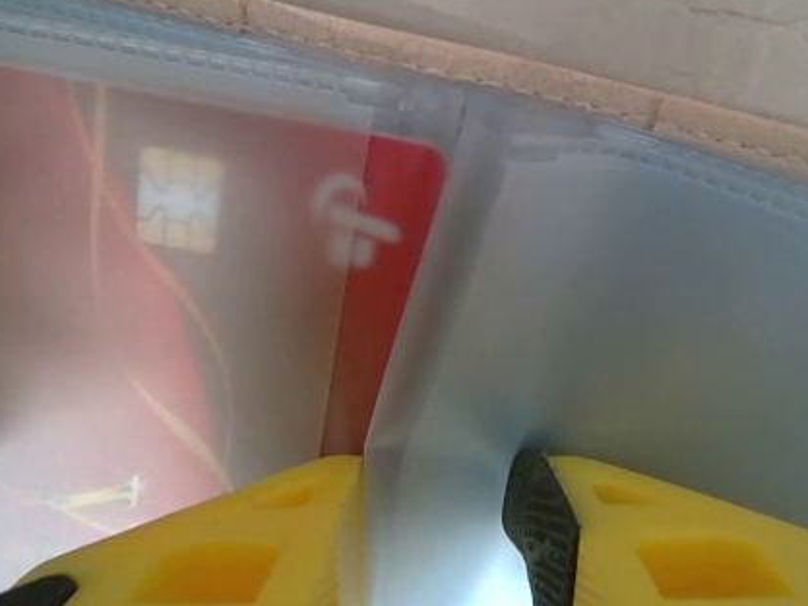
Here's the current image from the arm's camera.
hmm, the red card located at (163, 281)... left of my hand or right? Left
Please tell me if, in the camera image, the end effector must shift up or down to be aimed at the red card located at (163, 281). Up
